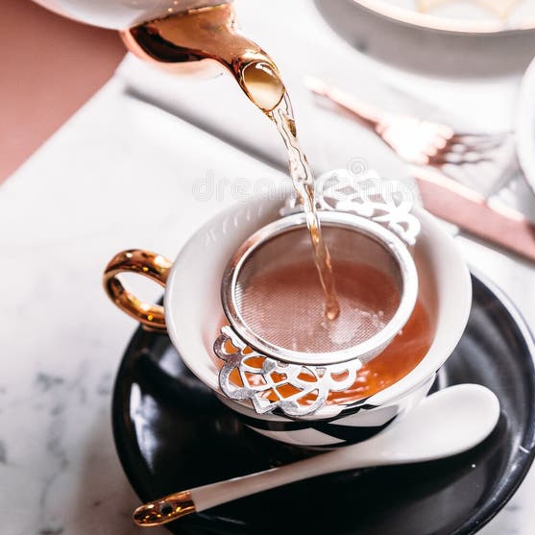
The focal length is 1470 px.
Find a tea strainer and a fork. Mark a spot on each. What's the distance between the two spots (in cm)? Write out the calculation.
Tea strainer: pixel (293, 310), depth ~ 53.4 cm
Fork: pixel (414, 133), depth ~ 61.9 cm
Difference in the image plane ~ 8.4 cm
Depth difference = 61.9 - 53.4 = 8.5 cm
Distance = sqrt(difference in the image plane**2 + depth difference**2) = sqrt(8.4**2 + 8.5**2) = 12.0 cm
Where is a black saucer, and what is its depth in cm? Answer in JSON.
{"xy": [347, 500], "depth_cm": 50.1}
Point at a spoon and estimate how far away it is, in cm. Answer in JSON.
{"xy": [389, 447], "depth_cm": 50.3}
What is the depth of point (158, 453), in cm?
51.7
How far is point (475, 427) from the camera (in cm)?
50.3
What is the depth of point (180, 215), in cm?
61.4
